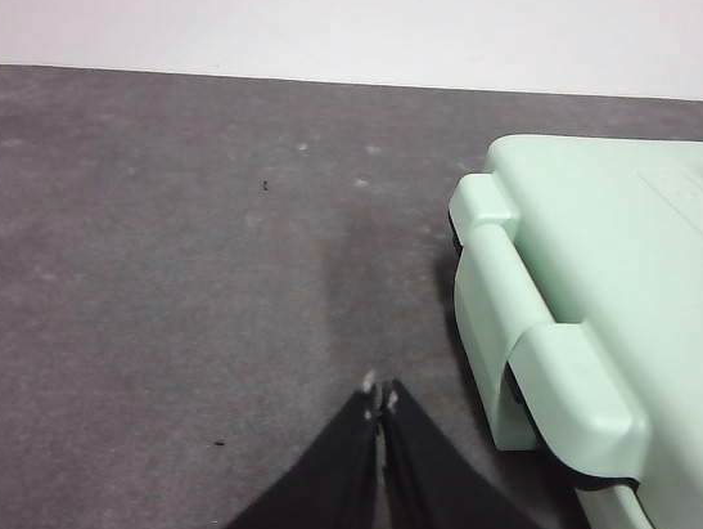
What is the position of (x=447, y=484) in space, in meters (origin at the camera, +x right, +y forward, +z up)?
(0.013, 0.080, -0.030)

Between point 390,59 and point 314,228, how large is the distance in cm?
35.5

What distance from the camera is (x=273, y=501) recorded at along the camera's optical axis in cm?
7.8

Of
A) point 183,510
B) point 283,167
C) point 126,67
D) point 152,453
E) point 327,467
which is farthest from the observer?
point 126,67

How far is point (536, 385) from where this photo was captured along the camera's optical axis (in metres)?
0.20

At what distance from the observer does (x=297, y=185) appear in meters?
0.46

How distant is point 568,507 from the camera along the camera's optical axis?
9.22 inches

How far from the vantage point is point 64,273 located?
0.35 meters

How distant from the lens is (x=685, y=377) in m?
0.17

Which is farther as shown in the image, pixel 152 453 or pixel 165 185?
pixel 165 185

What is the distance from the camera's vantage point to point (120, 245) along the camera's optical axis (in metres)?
0.38

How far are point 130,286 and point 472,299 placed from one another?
195 millimetres

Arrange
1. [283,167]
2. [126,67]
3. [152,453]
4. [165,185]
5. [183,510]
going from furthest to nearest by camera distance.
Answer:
1. [126,67]
2. [283,167]
3. [165,185]
4. [152,453]
5. [183,510]

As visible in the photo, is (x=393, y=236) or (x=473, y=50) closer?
(x=393, y=236)

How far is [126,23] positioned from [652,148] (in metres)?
0.55

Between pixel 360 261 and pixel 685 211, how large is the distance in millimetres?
187

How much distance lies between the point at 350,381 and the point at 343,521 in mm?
209

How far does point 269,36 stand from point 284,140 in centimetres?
19.1

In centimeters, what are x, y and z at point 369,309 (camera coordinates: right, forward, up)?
(1.0, 33.5, -2.6)

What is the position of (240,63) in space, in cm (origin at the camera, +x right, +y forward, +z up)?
(-12.5, 67.0, 22.8)

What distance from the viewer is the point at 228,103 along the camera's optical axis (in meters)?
0.60

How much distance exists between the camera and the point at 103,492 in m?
0.23

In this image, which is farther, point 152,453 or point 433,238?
point 433,238
